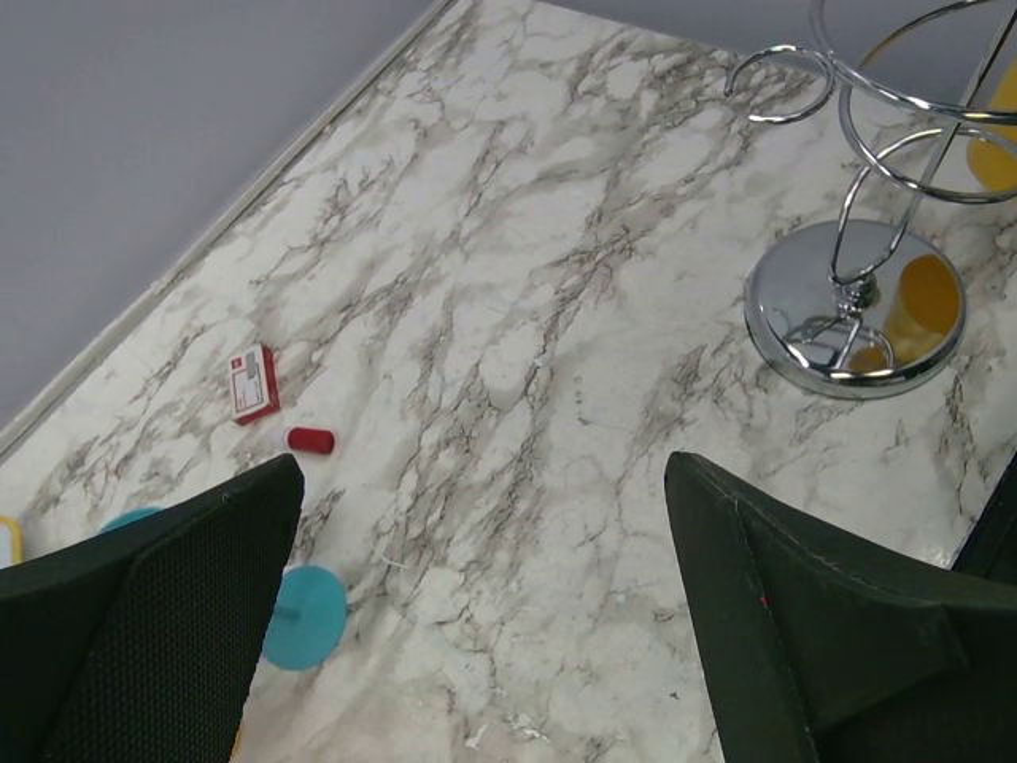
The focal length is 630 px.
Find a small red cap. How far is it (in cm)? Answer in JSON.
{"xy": [302, 437], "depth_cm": 51.2}
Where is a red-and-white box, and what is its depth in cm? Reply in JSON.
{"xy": [251, 366], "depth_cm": 56.0}
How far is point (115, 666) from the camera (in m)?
0.077
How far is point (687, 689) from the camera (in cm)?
38.4
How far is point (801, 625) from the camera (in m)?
0.082
